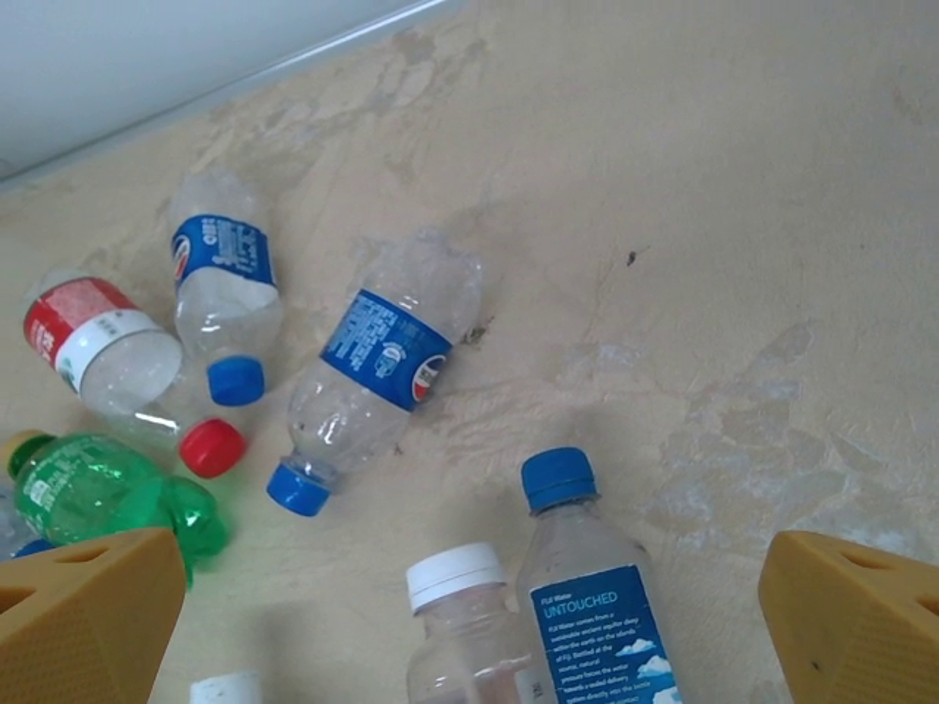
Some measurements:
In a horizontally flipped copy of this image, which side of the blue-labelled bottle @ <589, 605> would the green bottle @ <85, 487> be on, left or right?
right
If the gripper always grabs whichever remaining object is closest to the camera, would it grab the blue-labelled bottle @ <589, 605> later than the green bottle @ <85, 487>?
no
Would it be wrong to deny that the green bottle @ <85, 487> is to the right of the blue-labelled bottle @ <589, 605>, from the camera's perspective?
no
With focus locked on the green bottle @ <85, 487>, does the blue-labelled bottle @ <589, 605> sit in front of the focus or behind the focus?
in front of the focus
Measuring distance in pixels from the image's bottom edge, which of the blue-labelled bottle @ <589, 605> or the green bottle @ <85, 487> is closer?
the blue-labelled bottle
